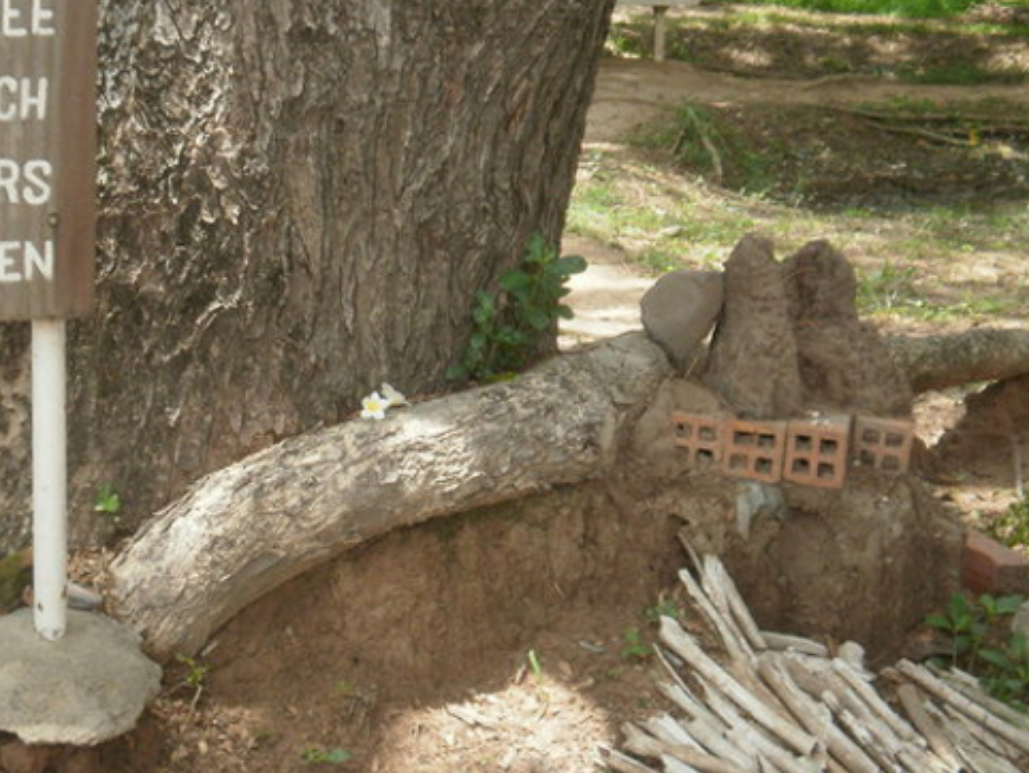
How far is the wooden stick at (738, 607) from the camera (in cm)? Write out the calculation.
Edges: (703, 554), (757, 649)
True size ~ 26.6 cm
Size in pixels = sqrt((757 - 703)**2 + (649 - 554)**2) = 109 px
Focal length ~ 1510 px
Distance = focal length * true size / size in pixels = 1510 * 26.6 / 109 = 368.5 cm
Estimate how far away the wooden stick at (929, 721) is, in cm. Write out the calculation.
Edges: (900, 682), (955, 768)
True size ~ 23.6 cm
Size in pixels = sqrt((955 - 900)**2 + (768 - 682)**2) = 102 px
Distance = focal length * true size / size in pixels = 1510 * 23.6 / 102 = 349.4 cm
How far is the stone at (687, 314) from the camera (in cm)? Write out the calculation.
Edges: (682, 269), (682, 371)
True size ~ 28.1 cm
Size in pixels = 371 - 269 = 102 px
Distance = focal length * true size / size in pixels = 1510 * 28.1 / 102 = 416.0 cm
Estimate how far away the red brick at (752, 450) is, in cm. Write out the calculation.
Edges: (756, 420), (756, 480)
True size ~ 15.5 cm
Size in pixels = 480 - 420 = 60 px
Distance = focal length * true size / size in pixels = 1510 * 15.5 / 60 = 390.1 cm
